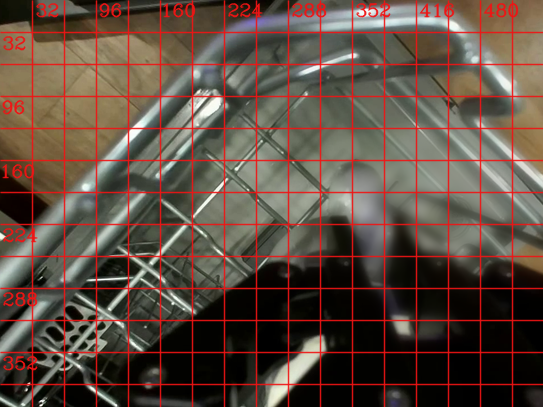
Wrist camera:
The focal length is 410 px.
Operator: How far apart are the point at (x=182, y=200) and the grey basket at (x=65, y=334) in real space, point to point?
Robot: 27 centimetres.
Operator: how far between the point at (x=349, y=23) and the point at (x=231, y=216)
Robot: 61 centimetres.
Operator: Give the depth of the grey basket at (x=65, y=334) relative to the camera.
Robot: 47 centimetres.
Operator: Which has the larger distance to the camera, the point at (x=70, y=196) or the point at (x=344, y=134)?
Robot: The point at (x=344, y=134).
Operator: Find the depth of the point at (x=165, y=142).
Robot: 64 centimetres.
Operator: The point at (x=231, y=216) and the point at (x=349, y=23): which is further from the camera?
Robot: The point at (x=231, y=216).
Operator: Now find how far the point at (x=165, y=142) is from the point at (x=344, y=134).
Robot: 28 centimetres.
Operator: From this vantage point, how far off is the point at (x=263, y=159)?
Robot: 66 centimetres.
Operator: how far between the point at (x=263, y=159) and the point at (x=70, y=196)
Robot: 59 centimetres.
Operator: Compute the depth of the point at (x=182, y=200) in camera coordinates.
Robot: 68 centimetres.
